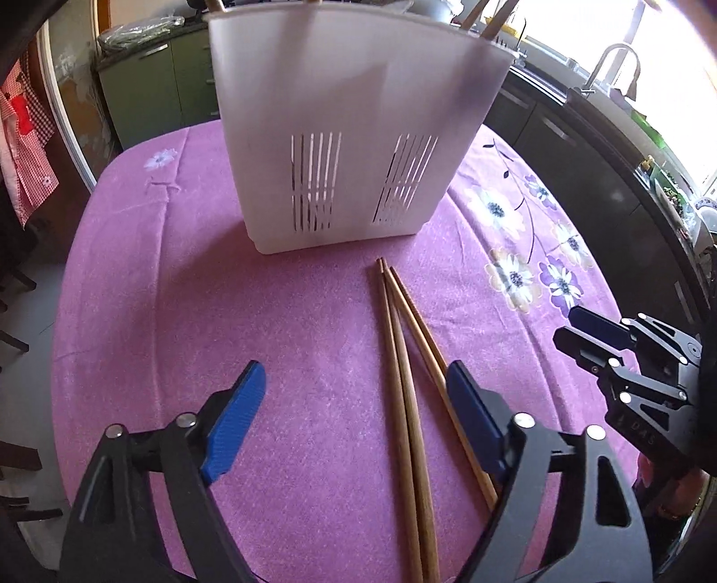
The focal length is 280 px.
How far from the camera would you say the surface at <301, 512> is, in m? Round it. Around 0.12 m.
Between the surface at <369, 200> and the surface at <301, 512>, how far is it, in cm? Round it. They're about 19 cm apart.
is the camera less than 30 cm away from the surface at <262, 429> Yes.
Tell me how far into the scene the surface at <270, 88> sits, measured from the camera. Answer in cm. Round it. It's roughly 8 cm from the lens.
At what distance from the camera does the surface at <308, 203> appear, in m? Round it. Approximately 0.15 m.
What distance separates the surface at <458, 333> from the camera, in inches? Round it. Maybe 7 in.
